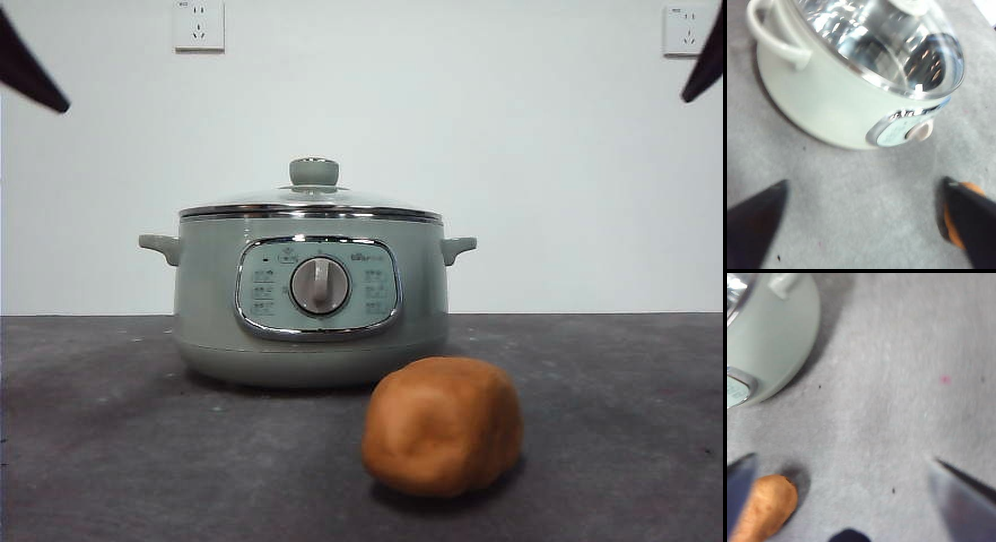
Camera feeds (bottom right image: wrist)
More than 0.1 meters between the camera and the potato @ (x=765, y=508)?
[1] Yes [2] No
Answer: [1] Yes
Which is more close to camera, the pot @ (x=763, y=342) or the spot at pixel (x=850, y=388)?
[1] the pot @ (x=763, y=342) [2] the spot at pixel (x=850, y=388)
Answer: [1] the pot @ (x=763, y=342)
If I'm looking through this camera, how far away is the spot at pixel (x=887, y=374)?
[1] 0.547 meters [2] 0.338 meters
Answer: [2] 0.338 meters
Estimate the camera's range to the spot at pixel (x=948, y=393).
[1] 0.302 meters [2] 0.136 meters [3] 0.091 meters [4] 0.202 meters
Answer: [1] 0.302 meters
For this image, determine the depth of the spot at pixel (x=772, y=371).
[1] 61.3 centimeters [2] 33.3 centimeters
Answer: [2] 33.3 centimeters
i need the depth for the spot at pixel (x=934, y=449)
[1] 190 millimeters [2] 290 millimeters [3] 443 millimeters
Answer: [2] 290 millimeters
